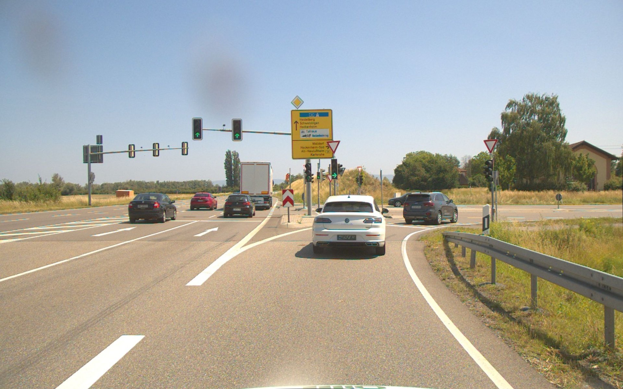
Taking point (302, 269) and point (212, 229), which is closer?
point (302, 269)

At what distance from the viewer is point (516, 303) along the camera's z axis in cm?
738

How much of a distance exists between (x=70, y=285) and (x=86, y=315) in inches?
99.9

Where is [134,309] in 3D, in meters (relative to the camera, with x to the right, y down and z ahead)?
(-2.38, 1.47, 6.87)

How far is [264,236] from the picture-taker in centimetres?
1839

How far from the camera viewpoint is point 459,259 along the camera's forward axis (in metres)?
12.6

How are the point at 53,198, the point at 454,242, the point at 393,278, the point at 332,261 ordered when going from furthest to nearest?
the point at 53,198
the point at 454,242
the point at 332,261
the point at 393,278

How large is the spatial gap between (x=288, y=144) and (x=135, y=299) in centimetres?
2616

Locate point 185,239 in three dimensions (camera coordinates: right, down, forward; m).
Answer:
(-4.27, 1.51, 17.07)

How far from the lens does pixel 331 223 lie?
1202 cm

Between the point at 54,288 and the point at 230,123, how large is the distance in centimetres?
2536

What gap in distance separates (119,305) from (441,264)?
6.87m

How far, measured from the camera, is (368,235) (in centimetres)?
1191

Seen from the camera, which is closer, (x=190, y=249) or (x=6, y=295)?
(x=6, y=295)

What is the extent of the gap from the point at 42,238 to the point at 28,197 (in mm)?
31821

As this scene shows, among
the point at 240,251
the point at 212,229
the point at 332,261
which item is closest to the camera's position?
the point at 332,261

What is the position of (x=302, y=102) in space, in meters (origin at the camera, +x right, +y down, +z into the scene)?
(-0.89, -5.38, 33.40)

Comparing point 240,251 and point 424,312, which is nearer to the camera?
point 424,312

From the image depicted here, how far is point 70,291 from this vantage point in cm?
810

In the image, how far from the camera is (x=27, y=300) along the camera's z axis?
24.8ft

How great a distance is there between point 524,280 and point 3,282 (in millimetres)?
9219

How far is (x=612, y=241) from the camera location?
25.5 metres

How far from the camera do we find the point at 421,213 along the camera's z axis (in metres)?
27.3
